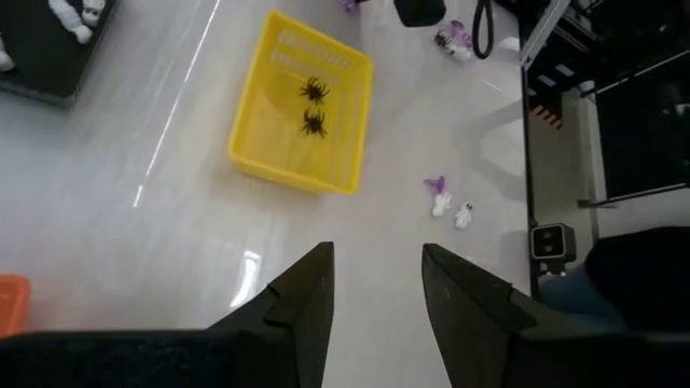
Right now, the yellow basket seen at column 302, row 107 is 28.7 cm from the gripper tips.
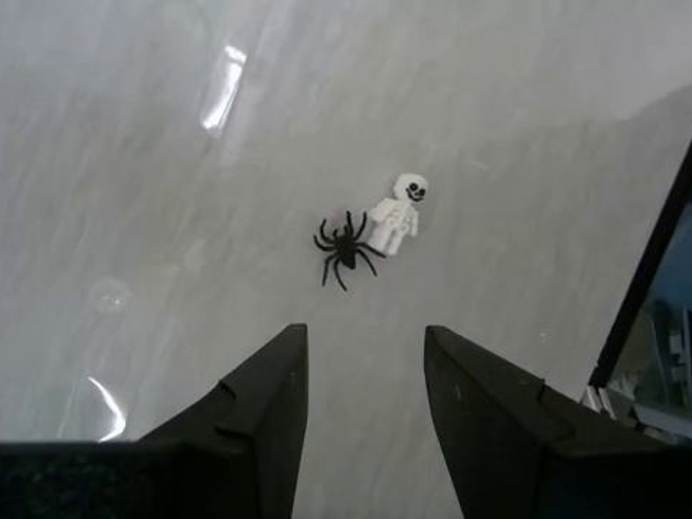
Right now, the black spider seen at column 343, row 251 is 9.0 cm from the gripper tips.
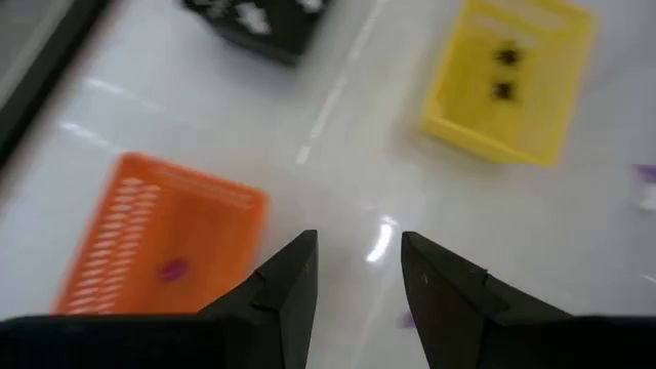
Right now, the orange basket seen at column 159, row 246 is 23.4 cm from the gripper tips.
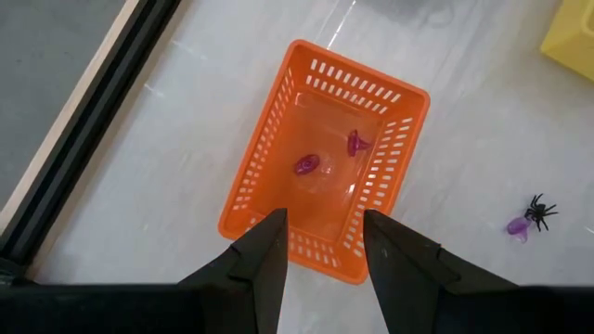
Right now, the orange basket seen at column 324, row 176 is 16.3 cm from the gripper tips.
